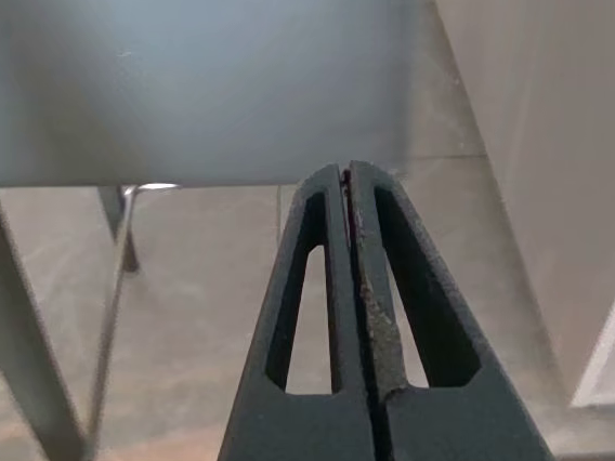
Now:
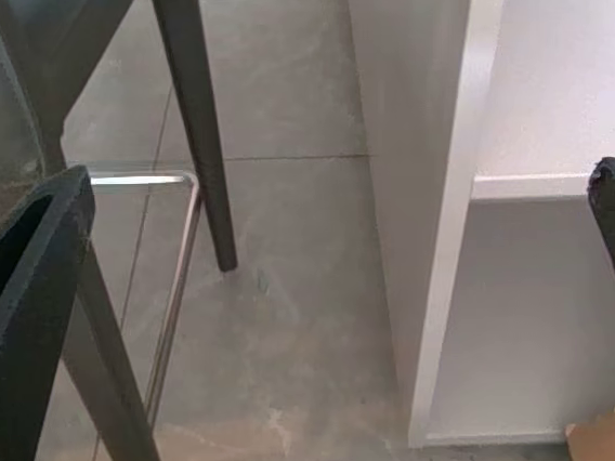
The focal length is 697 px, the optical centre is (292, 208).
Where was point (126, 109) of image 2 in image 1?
hidden
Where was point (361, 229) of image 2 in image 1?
[480, 223]
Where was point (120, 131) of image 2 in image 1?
hidden
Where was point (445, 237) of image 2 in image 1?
out of view
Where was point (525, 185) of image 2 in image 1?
out of view
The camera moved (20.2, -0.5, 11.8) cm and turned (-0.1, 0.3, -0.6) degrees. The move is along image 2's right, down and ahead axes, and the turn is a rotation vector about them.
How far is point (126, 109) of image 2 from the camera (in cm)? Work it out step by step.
Same point in image 1: hidden, so can't triangulate
Depth: about 128.2 cm
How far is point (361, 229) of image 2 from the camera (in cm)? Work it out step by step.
Same point in image 1: (480, 223)
Lens distortion: small
Without the rotation = (480, 223) rotated by (0.1, -0.3, 0.6) degrees = (476, 224)
Disparity in x = 476 - 361 = 115 px
Pixels from centre = 476 - 292 = 184 px
Depth = (focal length * move right - pixels from centre * move ahead) / disparity = (697 * 20.2 - 184 * 11.8) / 115 = (14079.4 - 2171.2) / 115 = 11908.2 / 115 = 103.5 cm
